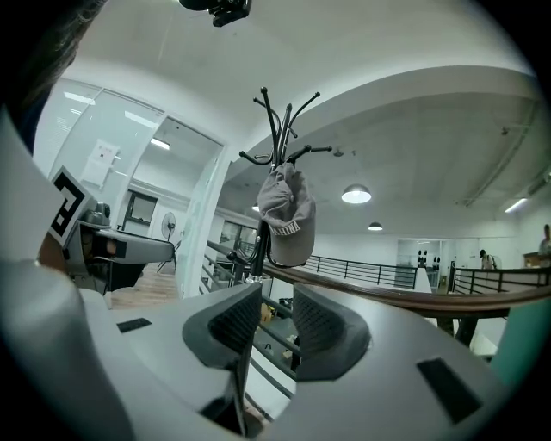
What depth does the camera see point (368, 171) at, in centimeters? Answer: Somewhere near 280.7 cm.
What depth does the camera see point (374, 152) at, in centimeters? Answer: Somewhere near 219.5 cm.
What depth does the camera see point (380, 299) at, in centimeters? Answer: Somewhere near 34.3 cm.
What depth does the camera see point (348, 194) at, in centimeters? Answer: Somewhere near 207.3 cm.
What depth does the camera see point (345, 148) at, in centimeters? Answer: Somewhere near 234.2 cm.
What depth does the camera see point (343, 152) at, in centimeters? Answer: Somewhere near 226.7 cm.
